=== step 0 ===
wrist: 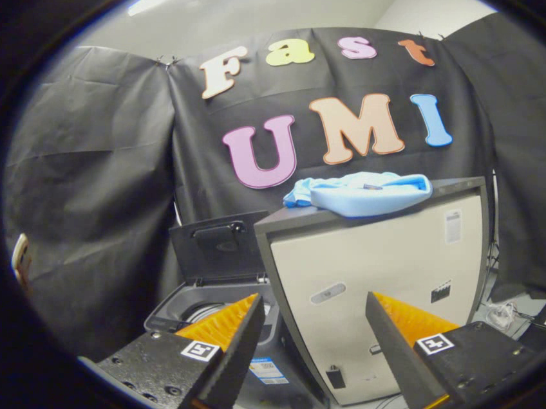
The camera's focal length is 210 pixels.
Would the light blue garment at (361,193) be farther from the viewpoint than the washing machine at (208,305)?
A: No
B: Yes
A

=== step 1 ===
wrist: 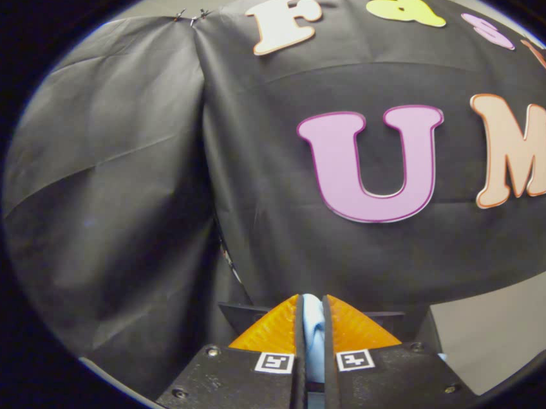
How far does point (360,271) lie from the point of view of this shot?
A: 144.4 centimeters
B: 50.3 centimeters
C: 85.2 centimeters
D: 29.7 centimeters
B

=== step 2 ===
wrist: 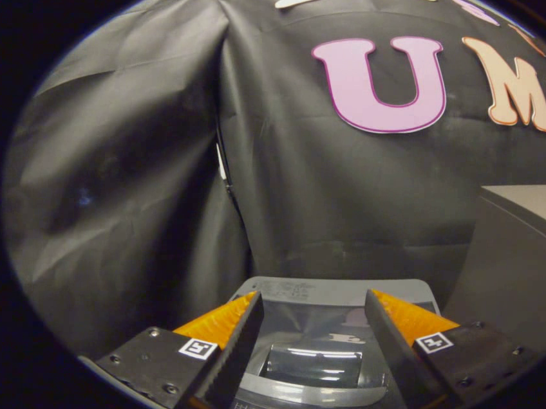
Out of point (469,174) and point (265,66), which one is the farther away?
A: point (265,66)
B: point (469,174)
A

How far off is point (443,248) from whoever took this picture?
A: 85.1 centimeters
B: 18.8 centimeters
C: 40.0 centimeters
C

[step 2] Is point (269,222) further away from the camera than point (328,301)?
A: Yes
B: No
A

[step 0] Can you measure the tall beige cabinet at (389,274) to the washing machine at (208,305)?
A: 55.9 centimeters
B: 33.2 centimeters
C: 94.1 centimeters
A

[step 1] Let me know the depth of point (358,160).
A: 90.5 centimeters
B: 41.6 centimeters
B

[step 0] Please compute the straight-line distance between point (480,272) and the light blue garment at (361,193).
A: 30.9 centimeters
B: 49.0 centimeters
A

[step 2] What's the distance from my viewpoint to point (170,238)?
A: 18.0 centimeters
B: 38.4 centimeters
B

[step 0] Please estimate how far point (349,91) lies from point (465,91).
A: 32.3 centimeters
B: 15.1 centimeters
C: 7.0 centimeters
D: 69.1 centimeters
D

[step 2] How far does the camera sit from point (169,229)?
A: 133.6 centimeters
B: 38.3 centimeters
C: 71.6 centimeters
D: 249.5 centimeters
B

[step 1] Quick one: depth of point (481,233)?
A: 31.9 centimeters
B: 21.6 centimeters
A

